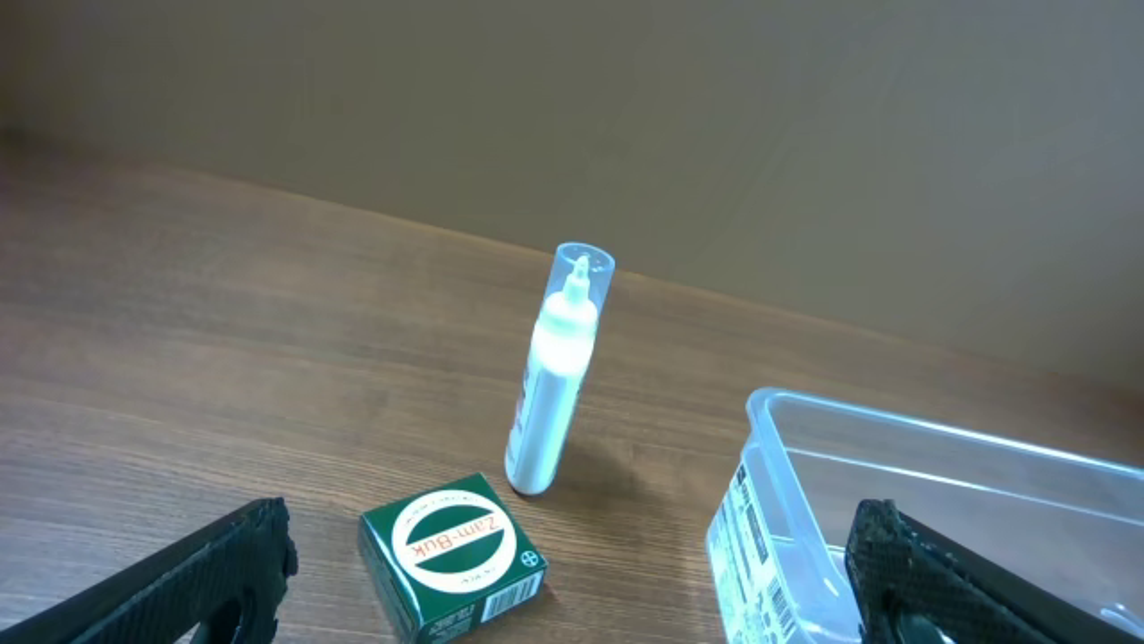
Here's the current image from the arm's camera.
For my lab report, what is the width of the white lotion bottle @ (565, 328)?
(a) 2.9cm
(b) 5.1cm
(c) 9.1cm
(a)
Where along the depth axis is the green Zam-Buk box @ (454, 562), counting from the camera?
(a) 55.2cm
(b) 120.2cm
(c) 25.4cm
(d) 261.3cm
(c)
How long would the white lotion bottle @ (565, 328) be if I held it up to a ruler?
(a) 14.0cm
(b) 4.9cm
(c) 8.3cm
(a)
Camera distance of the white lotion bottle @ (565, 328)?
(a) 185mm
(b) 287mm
(b)
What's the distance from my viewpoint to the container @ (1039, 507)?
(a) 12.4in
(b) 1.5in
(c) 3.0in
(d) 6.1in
(a)
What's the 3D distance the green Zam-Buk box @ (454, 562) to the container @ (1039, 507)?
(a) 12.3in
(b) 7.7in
(a)
